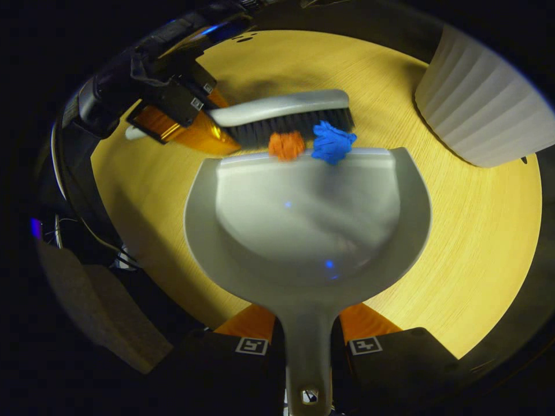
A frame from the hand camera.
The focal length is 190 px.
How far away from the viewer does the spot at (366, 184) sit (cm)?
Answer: 16cm
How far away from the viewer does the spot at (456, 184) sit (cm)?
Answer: 15cm
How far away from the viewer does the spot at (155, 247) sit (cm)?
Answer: 22cm
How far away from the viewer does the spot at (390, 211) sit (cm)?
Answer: 15cm
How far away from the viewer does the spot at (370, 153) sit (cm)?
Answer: 16cm
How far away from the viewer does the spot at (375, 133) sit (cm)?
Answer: 19cm
